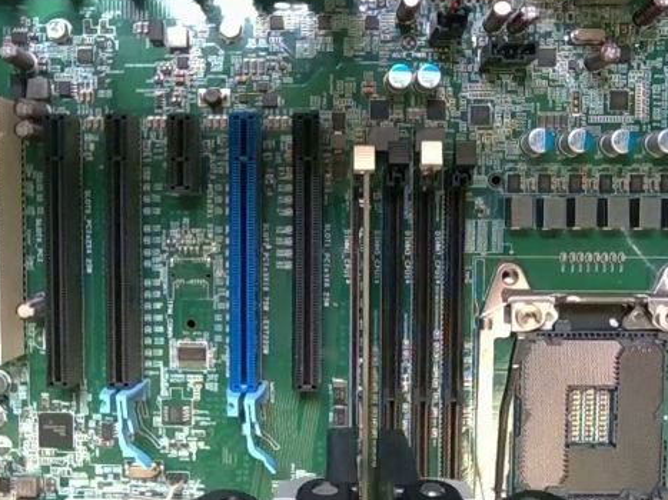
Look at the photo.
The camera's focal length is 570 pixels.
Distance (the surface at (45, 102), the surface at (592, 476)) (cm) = 22.4
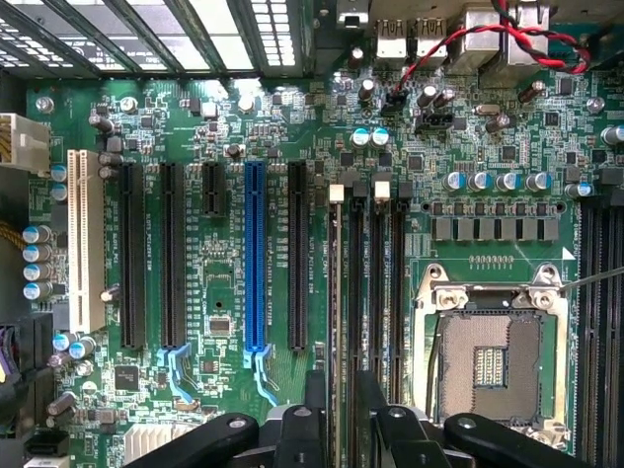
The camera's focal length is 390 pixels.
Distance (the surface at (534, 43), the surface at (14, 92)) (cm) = 24.0
